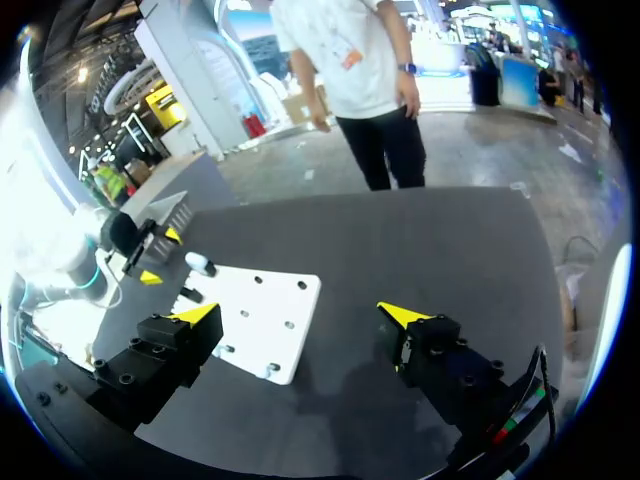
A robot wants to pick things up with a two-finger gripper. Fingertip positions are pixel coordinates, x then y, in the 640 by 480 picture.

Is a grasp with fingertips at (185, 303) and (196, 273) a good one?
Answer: No

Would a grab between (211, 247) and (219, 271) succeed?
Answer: No

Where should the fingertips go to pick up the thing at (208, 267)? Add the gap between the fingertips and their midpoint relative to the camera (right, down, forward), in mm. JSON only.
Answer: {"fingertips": [[201, 254], [205, 280]], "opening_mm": 78, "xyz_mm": [-202, 64, 371]}

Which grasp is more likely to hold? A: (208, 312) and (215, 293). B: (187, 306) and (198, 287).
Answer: B

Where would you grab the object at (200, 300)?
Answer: [[190, 306], [199, 288]]

